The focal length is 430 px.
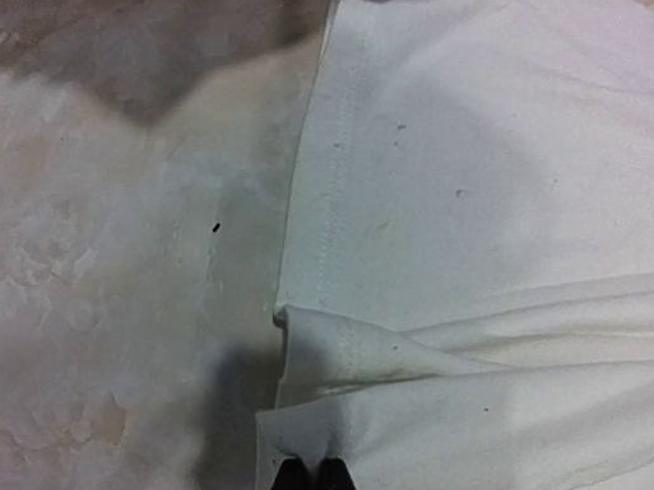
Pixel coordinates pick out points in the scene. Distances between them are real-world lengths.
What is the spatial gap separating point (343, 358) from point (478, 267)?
2.35 inches

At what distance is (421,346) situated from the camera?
5.75 inches

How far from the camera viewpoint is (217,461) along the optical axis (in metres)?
0.141

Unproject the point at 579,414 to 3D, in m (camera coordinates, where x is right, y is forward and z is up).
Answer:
(0.098, 0.140, -0.065)

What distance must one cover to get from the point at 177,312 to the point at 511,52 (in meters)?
0.182

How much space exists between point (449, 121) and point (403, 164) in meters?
0.028

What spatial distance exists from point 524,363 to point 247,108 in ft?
0.482

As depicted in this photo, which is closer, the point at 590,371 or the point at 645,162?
the point at 590,371

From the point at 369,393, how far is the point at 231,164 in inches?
3.92

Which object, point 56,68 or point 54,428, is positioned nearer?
point 54,428

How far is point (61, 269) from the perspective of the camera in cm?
15.5

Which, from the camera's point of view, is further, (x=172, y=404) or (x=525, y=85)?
(x=525, y=85)

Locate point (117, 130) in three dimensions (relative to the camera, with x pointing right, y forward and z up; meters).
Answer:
(-0.090, 0.168, 0.050)

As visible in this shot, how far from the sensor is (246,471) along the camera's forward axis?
5.53 inches

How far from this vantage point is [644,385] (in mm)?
141

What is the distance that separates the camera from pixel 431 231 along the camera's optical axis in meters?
0.157

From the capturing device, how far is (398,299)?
0.152 meters

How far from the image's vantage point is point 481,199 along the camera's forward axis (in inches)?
6.29

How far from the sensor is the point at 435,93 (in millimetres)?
169

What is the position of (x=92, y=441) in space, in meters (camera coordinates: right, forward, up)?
(-0.092, 0.141, -0.077)

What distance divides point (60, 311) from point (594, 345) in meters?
0.214
